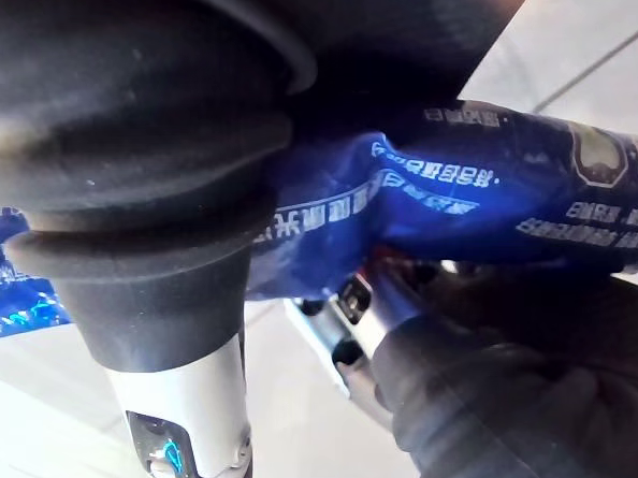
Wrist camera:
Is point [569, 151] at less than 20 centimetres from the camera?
yes
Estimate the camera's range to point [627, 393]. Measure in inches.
3.2 inches
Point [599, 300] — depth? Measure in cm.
11.9 centimetres
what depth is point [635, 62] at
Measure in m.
0.507 metres
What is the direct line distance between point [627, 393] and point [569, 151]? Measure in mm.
83 millimetres
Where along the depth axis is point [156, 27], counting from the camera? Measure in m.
0.035 metres
